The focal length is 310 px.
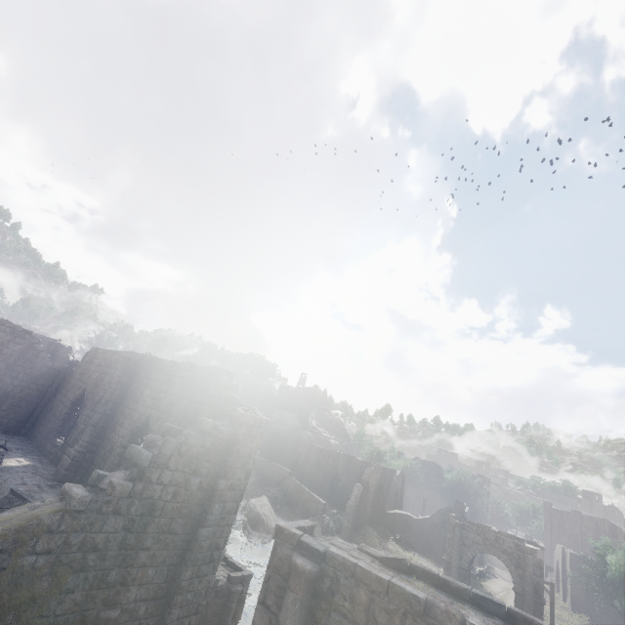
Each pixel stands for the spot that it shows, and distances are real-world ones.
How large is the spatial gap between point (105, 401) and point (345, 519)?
1163 inches

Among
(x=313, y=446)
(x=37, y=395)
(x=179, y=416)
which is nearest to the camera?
(x=179, y=416)

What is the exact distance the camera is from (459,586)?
7305 mm

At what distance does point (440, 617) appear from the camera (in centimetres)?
568

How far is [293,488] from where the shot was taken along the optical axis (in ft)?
133

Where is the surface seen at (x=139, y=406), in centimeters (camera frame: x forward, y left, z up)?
(1563, 867, -471)

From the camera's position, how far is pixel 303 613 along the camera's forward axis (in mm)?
6434

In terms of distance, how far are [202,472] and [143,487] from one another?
1877mm

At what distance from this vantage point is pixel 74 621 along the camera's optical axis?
753cm

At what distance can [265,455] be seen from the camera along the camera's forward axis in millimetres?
53781

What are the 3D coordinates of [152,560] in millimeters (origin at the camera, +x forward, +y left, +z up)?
(9000, 4598, -7130)

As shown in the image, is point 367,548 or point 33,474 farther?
point 33,474

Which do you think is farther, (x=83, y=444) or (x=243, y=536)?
(x=243, y=536)

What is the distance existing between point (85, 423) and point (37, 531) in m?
12.8

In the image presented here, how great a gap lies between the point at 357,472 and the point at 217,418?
4100 cm

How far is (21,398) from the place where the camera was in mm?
21391

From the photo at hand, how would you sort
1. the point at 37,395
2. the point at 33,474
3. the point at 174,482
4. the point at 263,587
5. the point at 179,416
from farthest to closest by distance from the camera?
the point at 37,395
the point at 33,474
the point at 179,416
the point at 174,482
the point at 263,587

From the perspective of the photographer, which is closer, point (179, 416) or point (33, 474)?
point (179, 416)

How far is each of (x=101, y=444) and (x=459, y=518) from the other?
105 feet

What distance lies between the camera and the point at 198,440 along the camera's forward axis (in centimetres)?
1009

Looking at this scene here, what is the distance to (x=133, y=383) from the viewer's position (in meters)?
17.0

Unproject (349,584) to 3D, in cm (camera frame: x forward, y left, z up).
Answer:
(647, -76, -563)

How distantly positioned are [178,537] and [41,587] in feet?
10.9
